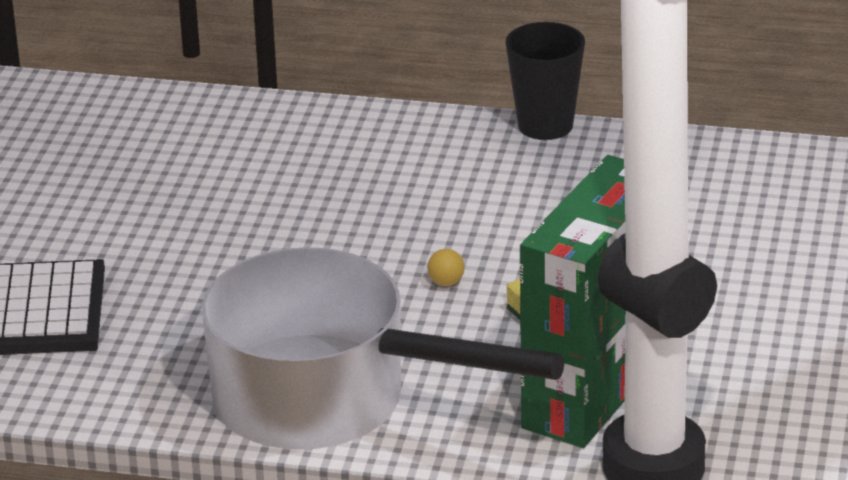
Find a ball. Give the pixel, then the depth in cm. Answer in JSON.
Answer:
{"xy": [445, 267], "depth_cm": 270.0}

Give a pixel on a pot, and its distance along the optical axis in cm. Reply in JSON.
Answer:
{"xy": [319, 322], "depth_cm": 264.8}

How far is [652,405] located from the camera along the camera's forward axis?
242.1cm

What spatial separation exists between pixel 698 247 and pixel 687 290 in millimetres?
415

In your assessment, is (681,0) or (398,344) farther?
(398,344)

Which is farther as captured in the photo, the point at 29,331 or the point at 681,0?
the point at 29,331

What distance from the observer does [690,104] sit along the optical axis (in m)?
4.58

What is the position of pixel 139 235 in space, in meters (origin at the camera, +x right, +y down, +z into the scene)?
(-0.269, -0.004, 2.806)

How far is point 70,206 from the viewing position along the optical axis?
285.1 centimetres

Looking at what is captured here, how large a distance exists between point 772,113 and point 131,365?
210.2 centimetres

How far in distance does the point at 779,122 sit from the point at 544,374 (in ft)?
7.16

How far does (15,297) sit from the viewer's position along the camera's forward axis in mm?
2695

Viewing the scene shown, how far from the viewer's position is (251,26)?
4822 millimetres

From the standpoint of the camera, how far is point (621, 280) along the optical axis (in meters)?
2.37

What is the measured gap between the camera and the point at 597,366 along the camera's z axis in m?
2.49

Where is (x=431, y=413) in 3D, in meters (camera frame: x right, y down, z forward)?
(0.006, 0.150, 2.561)

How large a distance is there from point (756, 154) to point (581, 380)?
1.657ft

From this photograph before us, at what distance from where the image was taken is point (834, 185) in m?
2.85

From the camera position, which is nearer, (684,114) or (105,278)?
(684,114)
